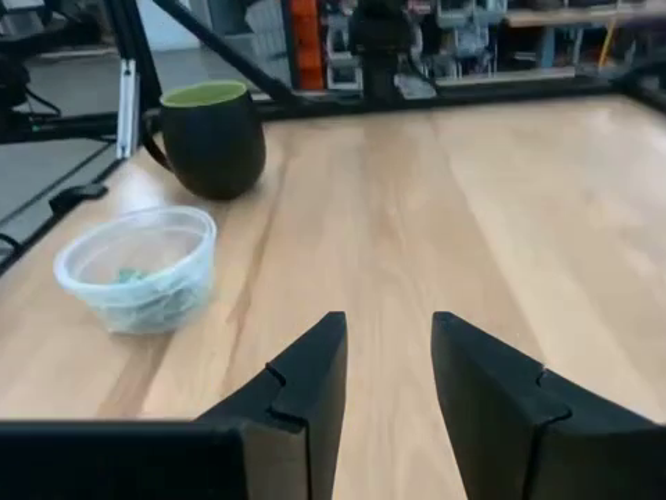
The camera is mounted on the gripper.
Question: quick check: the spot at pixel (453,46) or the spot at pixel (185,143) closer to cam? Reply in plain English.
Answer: Weighing the spot at pixel (453,46) against the spot at pixel (185,143) for camera distance, the nearer is the spot at pixel (185,143).

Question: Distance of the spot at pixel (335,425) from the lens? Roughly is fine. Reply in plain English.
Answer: The distance between the lens and the spot at pixel (335,425) is 8 cm.

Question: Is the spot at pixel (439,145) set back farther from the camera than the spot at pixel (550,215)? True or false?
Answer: true

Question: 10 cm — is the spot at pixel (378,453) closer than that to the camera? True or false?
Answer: false

